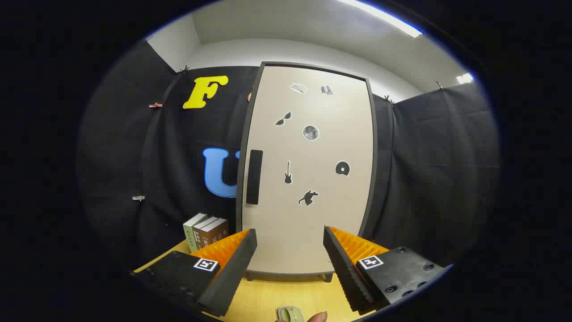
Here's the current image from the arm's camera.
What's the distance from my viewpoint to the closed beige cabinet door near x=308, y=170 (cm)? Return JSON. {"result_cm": 35.3}
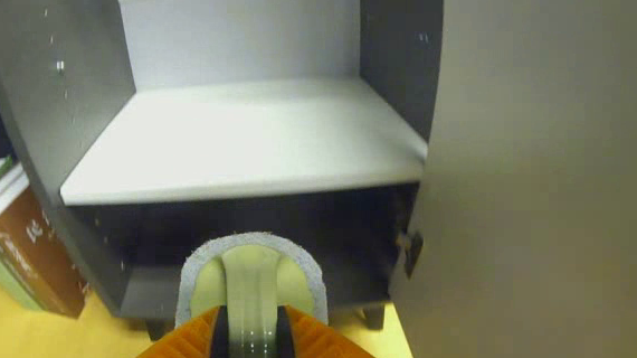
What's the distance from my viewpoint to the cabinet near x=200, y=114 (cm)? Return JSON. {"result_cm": 41.9}
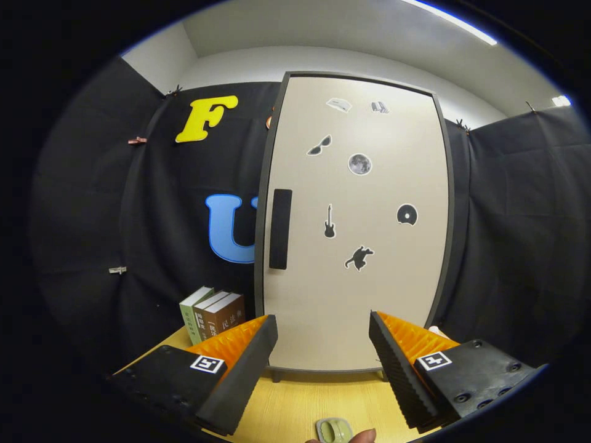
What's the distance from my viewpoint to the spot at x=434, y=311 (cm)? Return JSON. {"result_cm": 31.1}
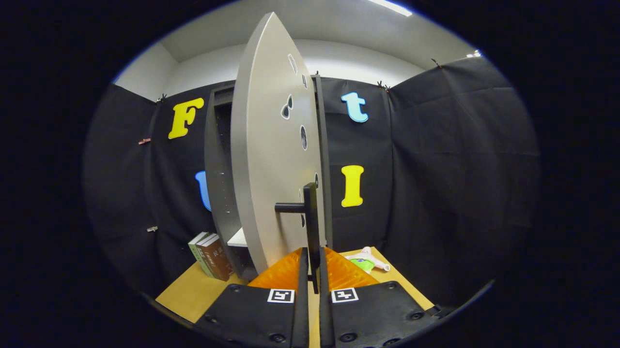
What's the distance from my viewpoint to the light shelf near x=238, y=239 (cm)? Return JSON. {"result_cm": 51.0}
